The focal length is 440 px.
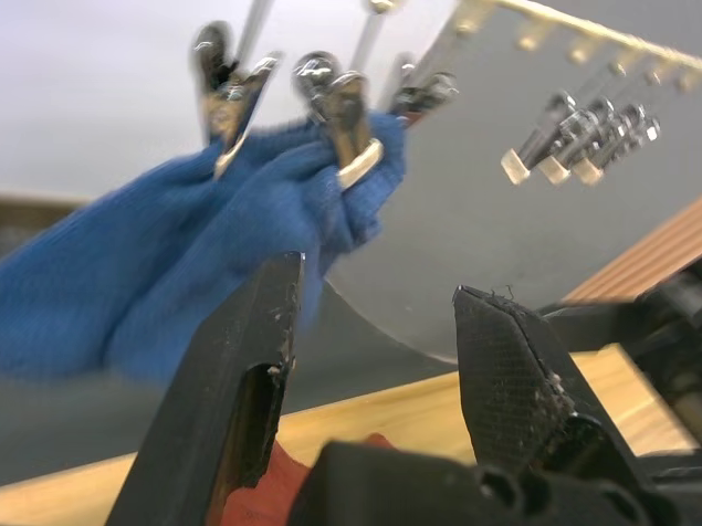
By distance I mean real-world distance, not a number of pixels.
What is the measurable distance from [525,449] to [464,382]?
0.076 ft

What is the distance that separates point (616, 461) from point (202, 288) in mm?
110

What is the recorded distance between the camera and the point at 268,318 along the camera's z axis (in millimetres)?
72

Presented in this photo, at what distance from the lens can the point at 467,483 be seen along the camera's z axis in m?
0.05

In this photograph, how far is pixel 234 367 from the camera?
2.51 inches

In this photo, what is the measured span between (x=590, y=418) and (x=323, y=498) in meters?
0.04

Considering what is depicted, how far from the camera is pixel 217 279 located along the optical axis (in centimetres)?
13.1

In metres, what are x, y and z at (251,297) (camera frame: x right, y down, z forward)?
(-0.018, 0.006, 0.078)

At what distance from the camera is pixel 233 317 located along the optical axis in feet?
0.24

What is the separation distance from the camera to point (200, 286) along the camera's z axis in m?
0.13

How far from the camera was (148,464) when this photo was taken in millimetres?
52

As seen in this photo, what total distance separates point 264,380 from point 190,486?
0.02m

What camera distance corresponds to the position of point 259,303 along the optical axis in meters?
0.08

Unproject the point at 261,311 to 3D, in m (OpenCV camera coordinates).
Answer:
(-0.015, 0.008, 0.074)

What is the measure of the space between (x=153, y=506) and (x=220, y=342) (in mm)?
25

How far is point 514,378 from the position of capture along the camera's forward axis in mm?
74

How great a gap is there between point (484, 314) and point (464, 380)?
0.01m

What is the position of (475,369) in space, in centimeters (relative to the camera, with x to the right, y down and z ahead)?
(2.5, 2.1, 8.6)
